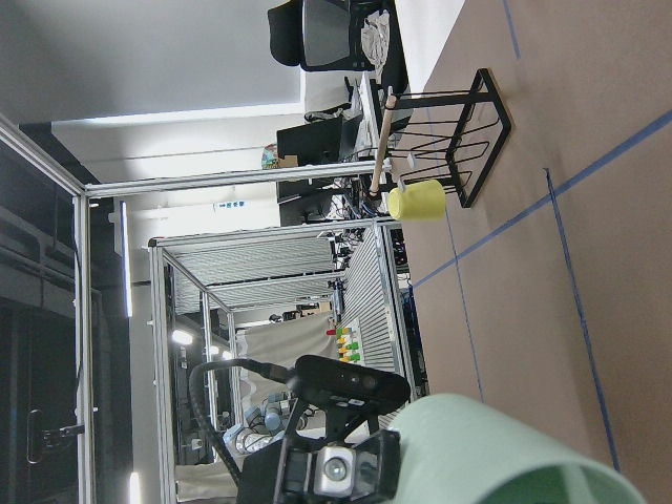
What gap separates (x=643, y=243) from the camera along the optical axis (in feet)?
1.616

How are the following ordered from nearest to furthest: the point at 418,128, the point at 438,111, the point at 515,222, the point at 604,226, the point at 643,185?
1. the point at 643,185
2. the point at 604,226
3. the point at 515,222
4. the point at 438,111
5. the point at 418,128

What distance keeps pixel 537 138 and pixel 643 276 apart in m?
0.250

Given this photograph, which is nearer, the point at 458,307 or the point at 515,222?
the point at 515,222

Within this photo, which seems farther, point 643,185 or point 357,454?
point 643,185

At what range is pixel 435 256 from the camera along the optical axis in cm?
117.3

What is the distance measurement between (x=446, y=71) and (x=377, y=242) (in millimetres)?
1182

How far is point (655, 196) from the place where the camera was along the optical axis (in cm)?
46.8

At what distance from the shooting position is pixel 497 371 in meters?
0.890

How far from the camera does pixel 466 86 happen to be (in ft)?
2.873

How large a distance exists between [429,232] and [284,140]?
4.172 feet

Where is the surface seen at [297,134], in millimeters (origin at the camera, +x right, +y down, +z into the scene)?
(-187, -544, 2288)

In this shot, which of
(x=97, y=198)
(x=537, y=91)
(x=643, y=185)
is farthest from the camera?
(x=97, y=198)

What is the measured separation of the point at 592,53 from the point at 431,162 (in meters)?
0.586

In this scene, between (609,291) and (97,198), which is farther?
(97,198)

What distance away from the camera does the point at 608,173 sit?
532 mm

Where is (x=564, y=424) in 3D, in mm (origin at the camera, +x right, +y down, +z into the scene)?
(318, 245, 680)

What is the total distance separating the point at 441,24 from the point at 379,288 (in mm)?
1147

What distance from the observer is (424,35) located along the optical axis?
137.8 centimetres

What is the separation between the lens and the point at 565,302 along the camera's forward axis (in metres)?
0.643

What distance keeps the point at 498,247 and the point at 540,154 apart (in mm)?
206

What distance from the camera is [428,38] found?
1351 millimetres

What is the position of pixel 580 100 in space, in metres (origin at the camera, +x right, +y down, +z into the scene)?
(0.283, -0.175, 0.565)
